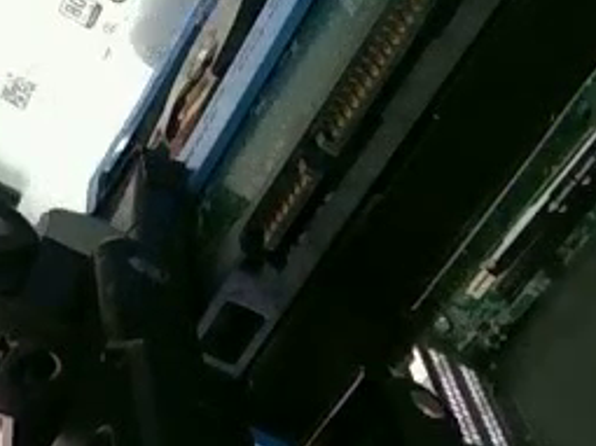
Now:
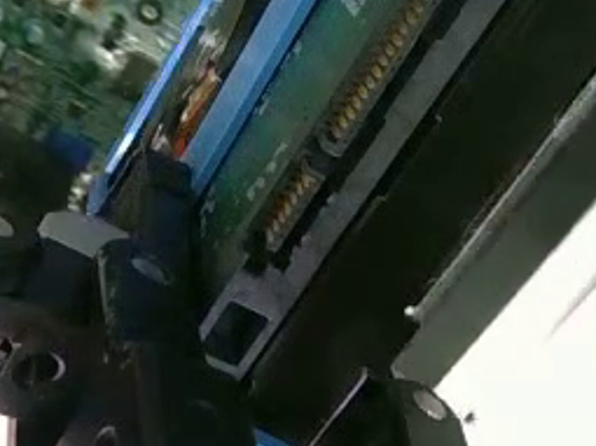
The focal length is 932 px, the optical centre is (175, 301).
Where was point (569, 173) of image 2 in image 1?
out of view
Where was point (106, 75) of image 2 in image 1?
hidden
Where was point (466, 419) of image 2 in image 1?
out of view
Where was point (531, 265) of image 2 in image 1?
out of view
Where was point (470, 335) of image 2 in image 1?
out of view
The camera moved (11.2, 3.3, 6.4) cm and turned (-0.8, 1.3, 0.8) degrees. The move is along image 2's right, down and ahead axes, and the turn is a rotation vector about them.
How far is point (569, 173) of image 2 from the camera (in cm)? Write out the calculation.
Same point in image 1: out of view, so can't triangulate
Estimated depth ≈ 26.6 cm
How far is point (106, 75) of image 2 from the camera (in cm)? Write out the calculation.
Same point in image 1: hidden, so can't triangulate
Estimated depth ≈ 41.0 cm
